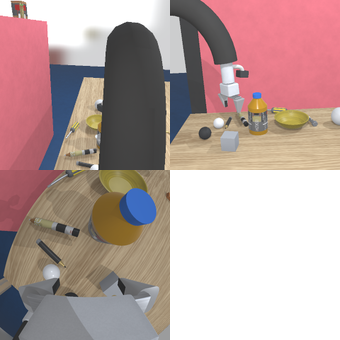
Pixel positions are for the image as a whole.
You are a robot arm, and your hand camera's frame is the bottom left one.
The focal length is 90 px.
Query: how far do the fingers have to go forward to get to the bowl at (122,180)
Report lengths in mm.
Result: 102
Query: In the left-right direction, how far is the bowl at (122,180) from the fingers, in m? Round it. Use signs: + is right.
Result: +0.09
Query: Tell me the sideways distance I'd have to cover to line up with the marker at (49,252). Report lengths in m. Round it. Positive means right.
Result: -0.09
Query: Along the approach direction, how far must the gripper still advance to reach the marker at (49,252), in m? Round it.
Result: 0.08
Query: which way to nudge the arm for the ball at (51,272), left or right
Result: left
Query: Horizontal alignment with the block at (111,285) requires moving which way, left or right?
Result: right
